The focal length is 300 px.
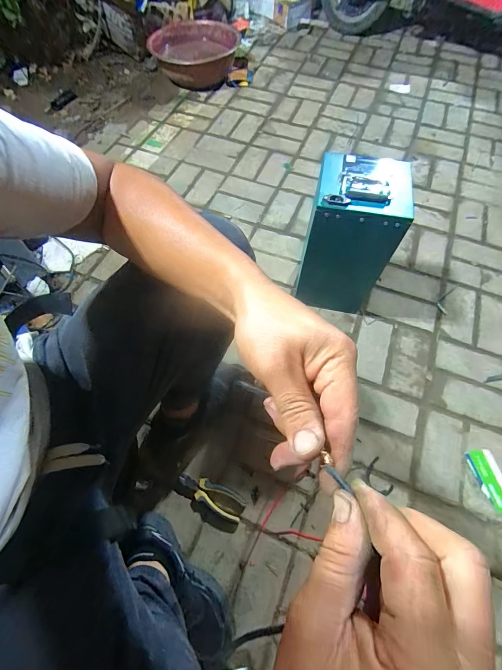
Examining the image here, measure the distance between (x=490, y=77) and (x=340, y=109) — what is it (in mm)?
719

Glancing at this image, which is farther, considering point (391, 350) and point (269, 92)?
point (269, 92)

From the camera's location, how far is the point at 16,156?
0.696 feet

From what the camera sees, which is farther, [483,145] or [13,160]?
[483,145]

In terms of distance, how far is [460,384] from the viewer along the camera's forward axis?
0.731 metres

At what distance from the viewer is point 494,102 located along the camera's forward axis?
126.0 cm

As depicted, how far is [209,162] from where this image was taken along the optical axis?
114.6 centimetres

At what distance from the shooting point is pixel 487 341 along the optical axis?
785 mm

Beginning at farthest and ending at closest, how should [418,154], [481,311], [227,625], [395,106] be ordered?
[395,106] → [418,154] → [481,311] → [227,625]

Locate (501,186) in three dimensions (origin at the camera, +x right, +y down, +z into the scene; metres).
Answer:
(0.872, -0.517, 1.031)

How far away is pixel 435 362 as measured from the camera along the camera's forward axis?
756 mm

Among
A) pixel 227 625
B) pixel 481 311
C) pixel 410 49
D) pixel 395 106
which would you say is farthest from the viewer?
pixel 410 49

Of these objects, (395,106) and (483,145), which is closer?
(483,145)

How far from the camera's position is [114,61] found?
1.443 metres

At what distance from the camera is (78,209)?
25.3 centimetres

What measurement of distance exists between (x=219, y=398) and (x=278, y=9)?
2.066m

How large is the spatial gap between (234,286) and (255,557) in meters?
0.602

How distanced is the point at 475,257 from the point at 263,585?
1031 millimetres

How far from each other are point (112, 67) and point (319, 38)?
1.079 meters

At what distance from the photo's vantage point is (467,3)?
1.223m

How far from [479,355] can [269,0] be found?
6.942 ft

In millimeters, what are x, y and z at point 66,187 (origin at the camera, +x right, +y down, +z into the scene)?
(-152, -121, 243)

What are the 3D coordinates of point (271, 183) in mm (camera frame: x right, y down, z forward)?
(75, -567, 1108)
